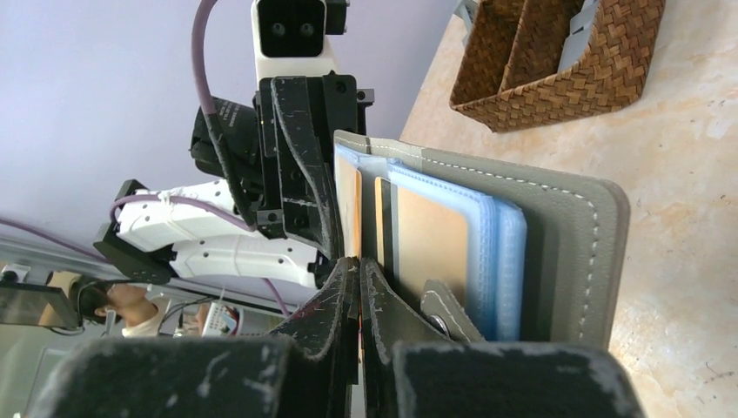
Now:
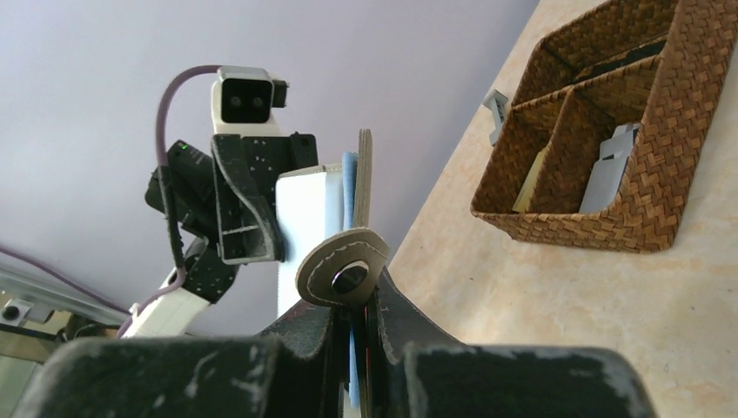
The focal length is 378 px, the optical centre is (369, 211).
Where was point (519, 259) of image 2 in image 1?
[500, 150]
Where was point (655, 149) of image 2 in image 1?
[621, 0]
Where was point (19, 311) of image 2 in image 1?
[17, 275]
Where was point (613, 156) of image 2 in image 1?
[582, 28]
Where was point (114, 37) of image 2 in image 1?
out of view
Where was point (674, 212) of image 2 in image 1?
[641, 62]
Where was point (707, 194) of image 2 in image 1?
[671, 41]
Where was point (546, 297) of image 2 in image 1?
hidden
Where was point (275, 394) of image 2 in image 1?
on the gripper
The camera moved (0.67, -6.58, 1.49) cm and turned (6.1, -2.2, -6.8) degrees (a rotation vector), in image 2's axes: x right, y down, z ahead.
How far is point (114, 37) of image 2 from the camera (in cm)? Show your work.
In image 1: out of view, so can't triangulate
Depth ≈ 62.4 cm
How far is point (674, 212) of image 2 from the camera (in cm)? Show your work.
In image 1: (641, 62)
Lens distortion: small
With the camera's turn undone = (641, 62) rotated by (-6.1, 2.2, 6.8) degrees = (668, 137)
Shift in y = 137 - 212 = -75 px
Pixels from centre = 137 - 211 = -74 px
Depth = (focal length × move down - pixels from centre × move ahead) / shift = (378 × (-6.58) - (-74) × 1.49) / (-75) = (-2487.24 - (-110.26)) / (-75) = -2376.98 / (-75) = 31.7 cm
